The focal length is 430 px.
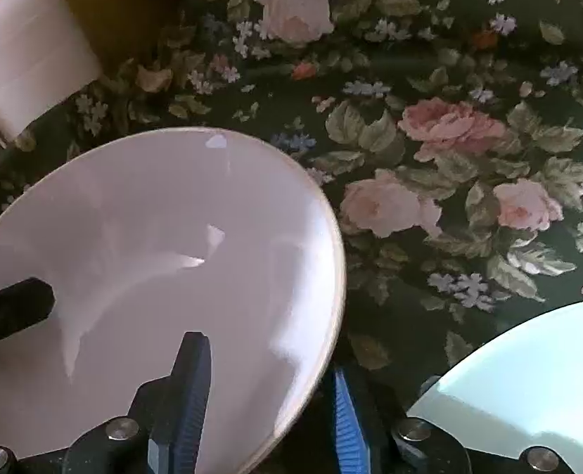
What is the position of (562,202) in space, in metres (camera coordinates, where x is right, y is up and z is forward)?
(0.133, 0.017, 0.183)

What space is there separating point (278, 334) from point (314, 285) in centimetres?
2.7

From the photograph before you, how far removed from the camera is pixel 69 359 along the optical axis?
162 millimetres

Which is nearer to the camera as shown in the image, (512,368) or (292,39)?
(512,368)

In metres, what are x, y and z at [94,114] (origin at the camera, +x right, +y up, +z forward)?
(-0.123, 0.078, 0.246)

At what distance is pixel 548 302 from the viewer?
15.6cm

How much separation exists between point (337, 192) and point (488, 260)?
81mm

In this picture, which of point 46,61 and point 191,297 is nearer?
point 191,297

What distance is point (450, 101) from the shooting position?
241 millimetres

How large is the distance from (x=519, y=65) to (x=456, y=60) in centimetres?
4.4

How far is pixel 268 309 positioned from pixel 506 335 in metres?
0.080

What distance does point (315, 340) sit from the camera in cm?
10.8

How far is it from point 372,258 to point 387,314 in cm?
2.9

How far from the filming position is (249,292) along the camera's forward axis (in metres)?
0.159

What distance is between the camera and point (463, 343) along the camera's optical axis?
0.151 m

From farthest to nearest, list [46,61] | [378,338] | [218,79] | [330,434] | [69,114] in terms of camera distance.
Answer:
1. [218,79]
2. [69,114]
3. [46,61]
4. [378,338]
5. [330,434]

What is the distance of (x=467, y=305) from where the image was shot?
0.161m

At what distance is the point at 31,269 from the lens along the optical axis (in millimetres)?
168

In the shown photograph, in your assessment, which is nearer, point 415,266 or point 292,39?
point 415,266

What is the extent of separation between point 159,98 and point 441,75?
0.193 meters

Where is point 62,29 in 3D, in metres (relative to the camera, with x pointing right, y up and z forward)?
(-0.134, 0.125, 0.211)

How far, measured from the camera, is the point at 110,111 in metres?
0.256

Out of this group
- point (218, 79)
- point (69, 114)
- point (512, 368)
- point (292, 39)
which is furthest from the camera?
point (218, 79)
